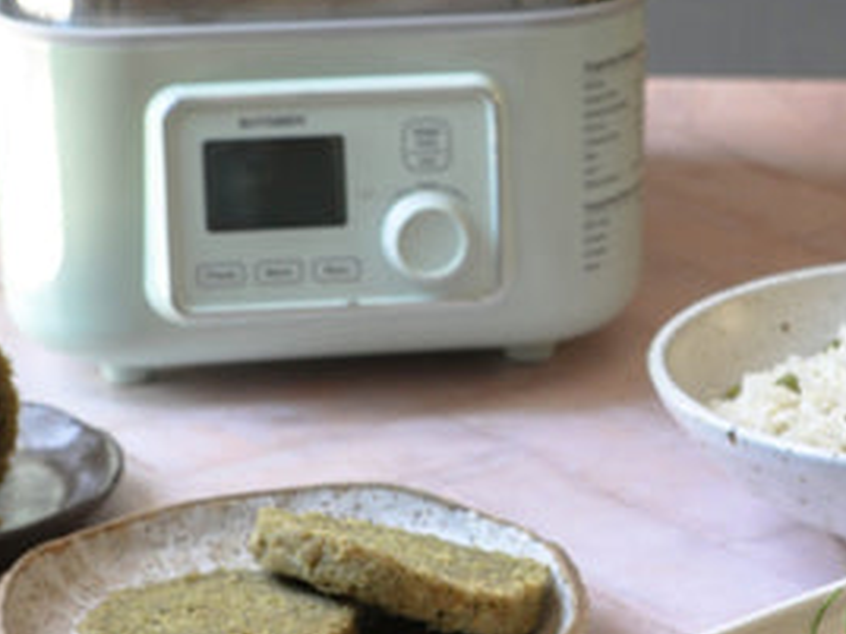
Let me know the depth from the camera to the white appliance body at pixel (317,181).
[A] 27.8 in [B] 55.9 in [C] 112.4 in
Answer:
B
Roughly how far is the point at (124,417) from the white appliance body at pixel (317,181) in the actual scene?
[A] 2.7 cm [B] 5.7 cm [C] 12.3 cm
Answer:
C
